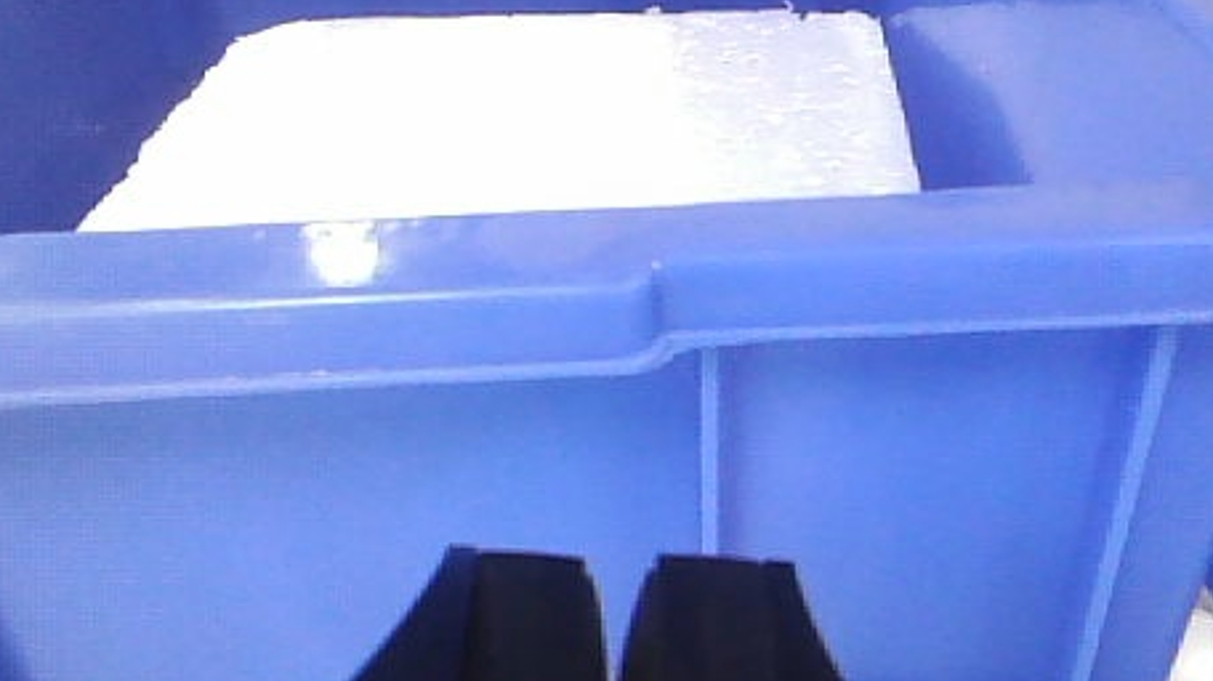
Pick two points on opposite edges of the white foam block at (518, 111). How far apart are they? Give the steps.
Physical size ≈ 24.3 cm
Opposite edges: (161, 128), (895, 95)
Size in pixels = √((895 - 161)² + (128 - 95)²) = 735 px
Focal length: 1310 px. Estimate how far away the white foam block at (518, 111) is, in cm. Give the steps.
Depth = focal length · physical size / size in pixels = 1310 · 24.3 / 735 = 43.3 cm
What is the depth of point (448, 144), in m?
0.414
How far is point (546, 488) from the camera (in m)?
0.211
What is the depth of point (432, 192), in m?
0.391
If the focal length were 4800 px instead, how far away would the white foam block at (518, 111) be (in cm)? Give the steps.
Depth = focal length · physical size / size in pixels = 4800 · 24.3 / 735 = 158.7 cm
